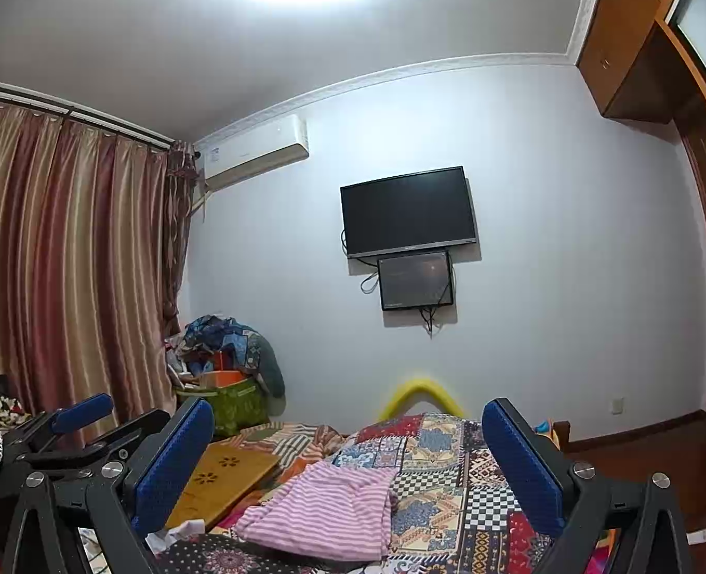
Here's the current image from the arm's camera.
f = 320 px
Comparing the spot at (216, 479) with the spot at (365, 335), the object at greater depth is the spot at (365, 335).
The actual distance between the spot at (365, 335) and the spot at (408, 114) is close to 5 feet.
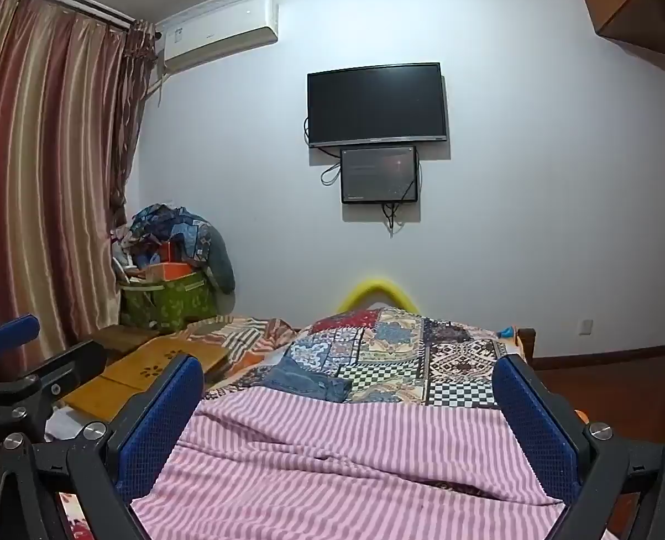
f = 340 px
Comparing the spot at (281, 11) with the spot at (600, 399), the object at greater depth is the spot at (281, 11).
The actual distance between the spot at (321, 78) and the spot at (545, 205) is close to 5 feet.
